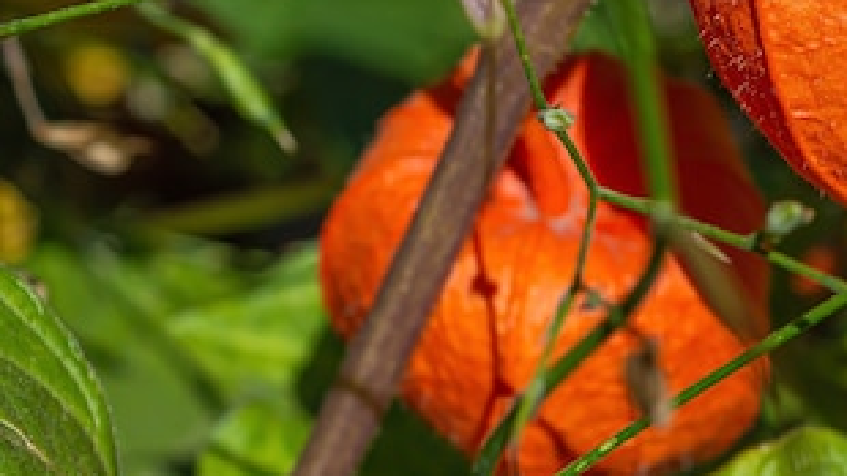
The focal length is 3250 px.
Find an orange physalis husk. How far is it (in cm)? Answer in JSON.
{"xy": [539, 274], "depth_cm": 32.7}
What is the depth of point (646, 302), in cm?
32.2
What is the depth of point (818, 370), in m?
0.433
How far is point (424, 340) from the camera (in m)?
0.330
